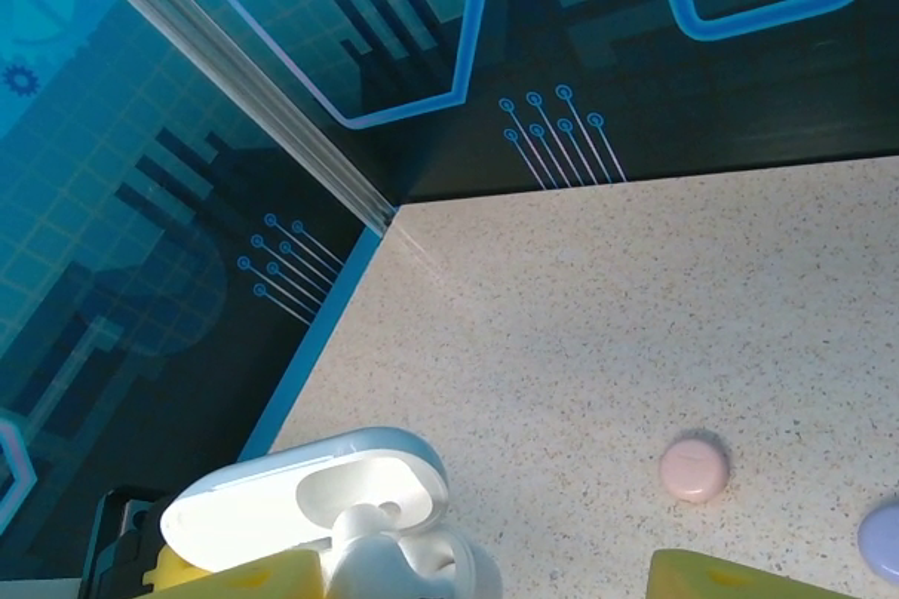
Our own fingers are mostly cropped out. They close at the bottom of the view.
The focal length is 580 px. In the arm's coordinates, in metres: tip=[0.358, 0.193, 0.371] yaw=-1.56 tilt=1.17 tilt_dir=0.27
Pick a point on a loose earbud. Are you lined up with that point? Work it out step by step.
Loose earbud: at (383, 583)
Spot straight below the gripper: below the image
Error right in the image ≈ -0.020 m
Error up in the image ≈ 0.001 m
Image right, in the arm's axes = (cos(yaw), sin(yaw)) = (cos(-1.56), sin(-1.56)) = (0.011, -1.000)
Image up, in the arm's axes = (-sin(yaw), cos(yaw)) = (1.000, 0.011)
Move = error right * image right + error up * image up = -0.020 * (0.011, -1.000) + 0.001 * (1.000, 0.011) = (0.001, 0.020) m
New position = tip + move = (0.358, 0.193) + (0.001, 0.020) = (0.359, 0.213) m
Distance to move = sqrt(0.001^2 + 0.020^2) = 0.02002 m
Lined up (within 0.02 m)? 0.02002 >= 0.02, so no
